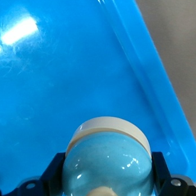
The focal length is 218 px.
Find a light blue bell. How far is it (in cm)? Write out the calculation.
Pixel: (108, 168)
Edges: (63, 166), (152, 166)
Apparent span = 152 - 63 = 89 px
Actual span ≈ 5.4 cm
Depth = focal length · actual span / apparent span = 218 · 5.4 / 89 = 13.2 cm
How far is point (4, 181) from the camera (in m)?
0.25
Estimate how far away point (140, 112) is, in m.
0.21
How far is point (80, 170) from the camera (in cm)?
12.4
